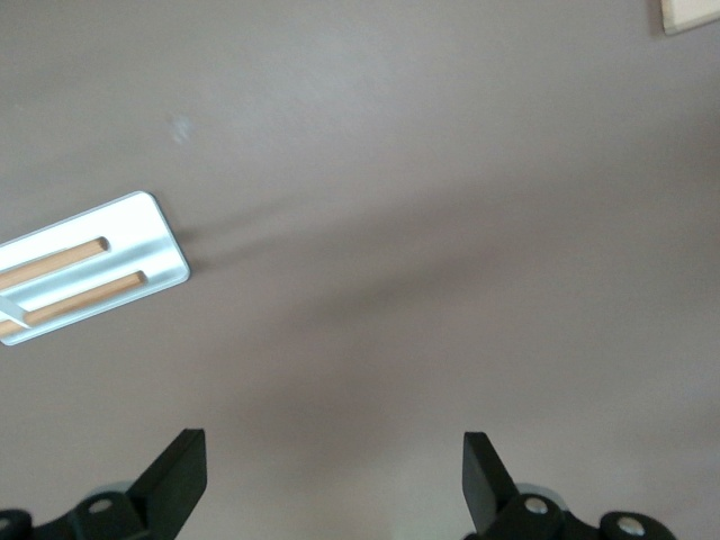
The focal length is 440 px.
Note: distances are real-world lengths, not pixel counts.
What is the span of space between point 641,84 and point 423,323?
1.161 feet

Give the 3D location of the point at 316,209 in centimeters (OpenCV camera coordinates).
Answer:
(-5.2, -7.3, 48.8)

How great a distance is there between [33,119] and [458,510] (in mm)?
709

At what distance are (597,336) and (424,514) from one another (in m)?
0.342

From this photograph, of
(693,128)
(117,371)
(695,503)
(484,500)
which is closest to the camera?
(484,500)

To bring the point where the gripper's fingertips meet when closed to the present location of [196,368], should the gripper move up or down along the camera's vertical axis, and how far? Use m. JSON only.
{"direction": "down", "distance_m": 0.053}

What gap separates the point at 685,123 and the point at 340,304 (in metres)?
0.436

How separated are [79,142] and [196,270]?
179 mm

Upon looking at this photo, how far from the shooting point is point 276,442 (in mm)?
570

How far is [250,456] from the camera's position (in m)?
0.575

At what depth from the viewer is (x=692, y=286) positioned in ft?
1.742

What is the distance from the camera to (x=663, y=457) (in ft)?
1.974

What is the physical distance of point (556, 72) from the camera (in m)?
0.458

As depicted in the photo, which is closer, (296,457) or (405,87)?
(405,87)

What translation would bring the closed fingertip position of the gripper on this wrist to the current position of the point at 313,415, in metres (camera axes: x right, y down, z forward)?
(-0.054, 0.119, 0.397)

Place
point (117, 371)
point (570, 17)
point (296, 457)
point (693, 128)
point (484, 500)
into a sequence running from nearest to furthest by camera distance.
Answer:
point (484, 500), point (570, 17), point (693, 128), point (117, 371), point (296, 457)

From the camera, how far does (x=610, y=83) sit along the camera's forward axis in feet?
1.520

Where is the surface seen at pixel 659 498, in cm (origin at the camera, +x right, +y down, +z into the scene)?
(42.6, 32.3, 62.2)

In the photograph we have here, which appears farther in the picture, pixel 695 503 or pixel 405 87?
pixel 695 503

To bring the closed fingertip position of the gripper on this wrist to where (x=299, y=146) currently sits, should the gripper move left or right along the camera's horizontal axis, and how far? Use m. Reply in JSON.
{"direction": "left", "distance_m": 0.058}

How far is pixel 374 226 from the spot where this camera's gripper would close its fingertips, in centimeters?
35.3

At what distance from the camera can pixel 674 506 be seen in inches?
24.70

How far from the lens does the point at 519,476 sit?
602 millimetres

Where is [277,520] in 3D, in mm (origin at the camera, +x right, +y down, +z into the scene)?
(-121, 344, 607)

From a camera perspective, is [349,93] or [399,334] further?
[399,334]

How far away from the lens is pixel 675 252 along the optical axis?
51.8cm

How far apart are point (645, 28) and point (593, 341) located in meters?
0.354
